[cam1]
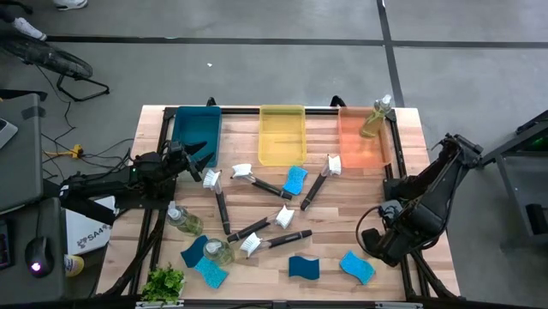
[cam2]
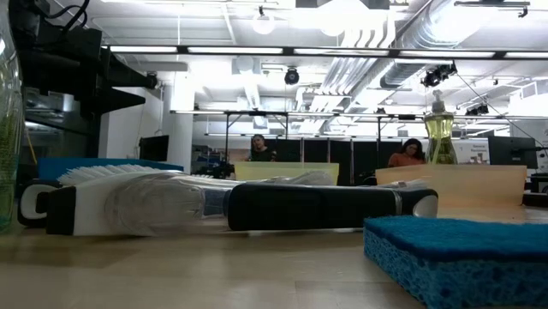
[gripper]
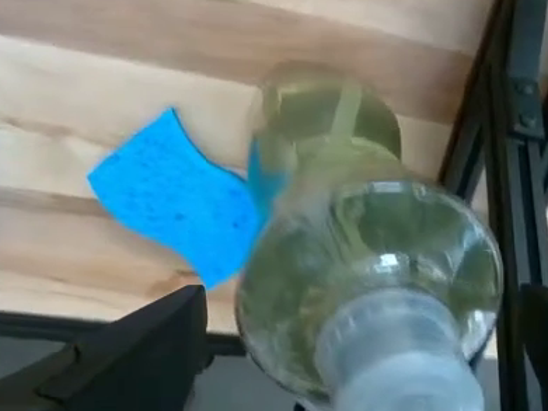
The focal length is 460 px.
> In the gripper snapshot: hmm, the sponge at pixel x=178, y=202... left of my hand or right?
left
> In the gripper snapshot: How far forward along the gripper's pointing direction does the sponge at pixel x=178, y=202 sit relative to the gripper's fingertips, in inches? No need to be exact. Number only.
7
